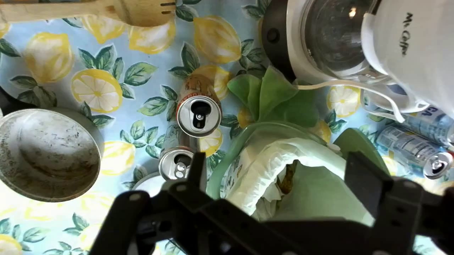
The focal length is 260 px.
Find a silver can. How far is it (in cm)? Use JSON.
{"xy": [424, 158], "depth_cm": 43.8}
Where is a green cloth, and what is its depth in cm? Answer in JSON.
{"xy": [276, 102], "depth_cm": 43.8}
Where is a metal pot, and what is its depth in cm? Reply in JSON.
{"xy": [51, 139], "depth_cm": 45.5}
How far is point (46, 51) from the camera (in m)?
0.404
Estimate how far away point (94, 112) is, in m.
0.448
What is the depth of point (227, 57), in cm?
44.3
